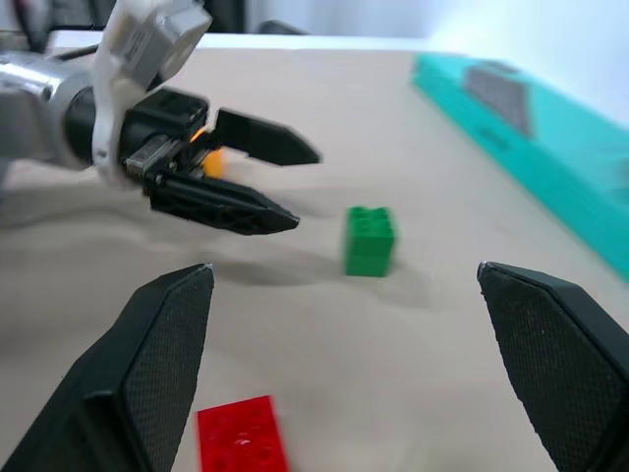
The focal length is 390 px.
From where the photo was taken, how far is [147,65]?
191 millimetres

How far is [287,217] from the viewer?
0.704 ft

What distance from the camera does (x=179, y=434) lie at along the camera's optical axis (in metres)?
0.076

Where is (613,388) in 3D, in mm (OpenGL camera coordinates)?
(47, -24, -60)

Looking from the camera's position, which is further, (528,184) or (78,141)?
(528,184)

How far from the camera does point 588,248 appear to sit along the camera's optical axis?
32.7cm

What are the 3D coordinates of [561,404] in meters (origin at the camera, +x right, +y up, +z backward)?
(0.045, -0.031, -0.070)

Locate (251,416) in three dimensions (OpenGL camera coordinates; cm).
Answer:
(-2.3, -7.0, -14.9)

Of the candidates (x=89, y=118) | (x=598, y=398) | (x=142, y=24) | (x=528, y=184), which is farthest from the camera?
(x=528, y=184)

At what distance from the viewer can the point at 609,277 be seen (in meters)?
0.299

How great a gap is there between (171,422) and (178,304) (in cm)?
2.2

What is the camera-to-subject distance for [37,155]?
9.38 inches

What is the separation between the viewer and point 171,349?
0.073 m

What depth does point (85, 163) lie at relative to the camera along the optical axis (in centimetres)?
24.2

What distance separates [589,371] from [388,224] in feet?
0.633

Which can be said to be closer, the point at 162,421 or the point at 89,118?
the point at 162,421

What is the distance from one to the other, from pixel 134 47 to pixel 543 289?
196mm

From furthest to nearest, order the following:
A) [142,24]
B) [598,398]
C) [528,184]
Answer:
[528,184]
[142,24]
[598,398]

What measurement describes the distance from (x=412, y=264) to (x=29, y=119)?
258 millimetres

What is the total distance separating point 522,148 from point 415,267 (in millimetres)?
223

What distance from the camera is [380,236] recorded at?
0.812ft

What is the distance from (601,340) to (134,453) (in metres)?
0.077

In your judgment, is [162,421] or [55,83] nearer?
[162,421]
